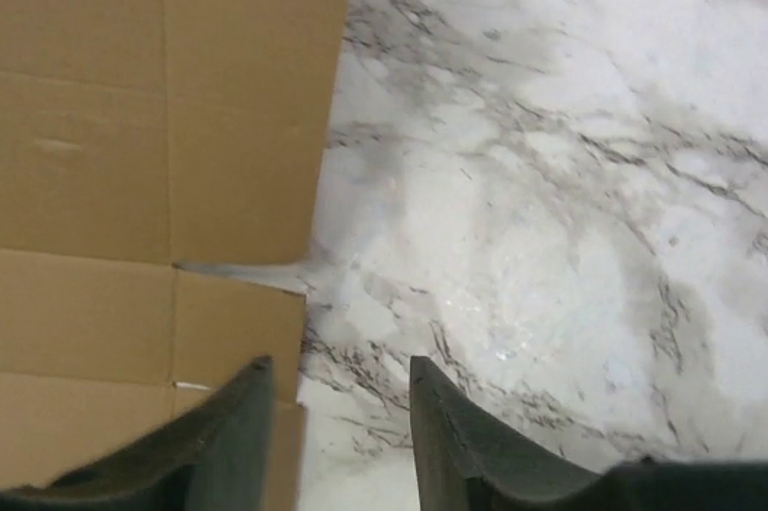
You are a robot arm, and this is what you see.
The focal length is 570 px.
Along the line the hand is pointing, how far ahead of the fingertips does the box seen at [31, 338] lie?
It's 7.0 cm.

Looking at the image, does the box sit to the right of the end effector?
no

